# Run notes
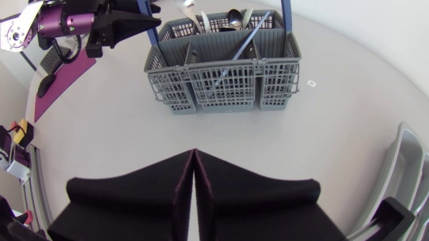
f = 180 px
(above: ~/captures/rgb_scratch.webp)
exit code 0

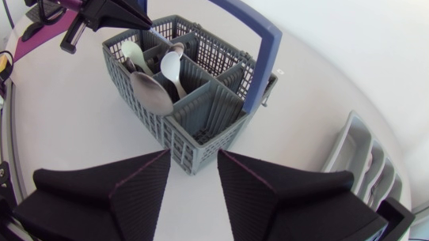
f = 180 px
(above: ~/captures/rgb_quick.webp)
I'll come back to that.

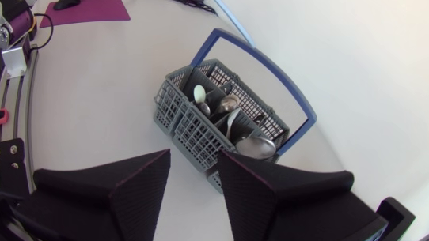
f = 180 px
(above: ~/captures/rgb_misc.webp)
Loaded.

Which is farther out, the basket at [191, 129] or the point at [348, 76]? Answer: point at [348, 76]
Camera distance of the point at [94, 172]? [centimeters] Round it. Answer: 7
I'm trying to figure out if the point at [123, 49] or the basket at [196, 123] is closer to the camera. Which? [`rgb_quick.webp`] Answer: point at [123, 49]
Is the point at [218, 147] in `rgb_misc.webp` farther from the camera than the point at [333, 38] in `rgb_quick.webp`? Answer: no
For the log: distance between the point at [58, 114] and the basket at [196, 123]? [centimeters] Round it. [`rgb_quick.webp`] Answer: 28
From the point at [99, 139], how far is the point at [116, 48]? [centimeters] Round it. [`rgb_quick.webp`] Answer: 15
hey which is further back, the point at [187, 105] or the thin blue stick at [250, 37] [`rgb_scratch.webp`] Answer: point at [187, 105]
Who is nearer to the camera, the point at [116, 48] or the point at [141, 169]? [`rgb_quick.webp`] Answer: point at [141, 169]
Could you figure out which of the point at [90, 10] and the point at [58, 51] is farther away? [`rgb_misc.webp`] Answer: point at [90, 10]
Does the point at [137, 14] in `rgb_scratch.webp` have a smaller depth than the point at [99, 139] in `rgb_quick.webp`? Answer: yes
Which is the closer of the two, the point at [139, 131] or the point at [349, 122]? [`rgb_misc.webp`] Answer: point at [139, 131]
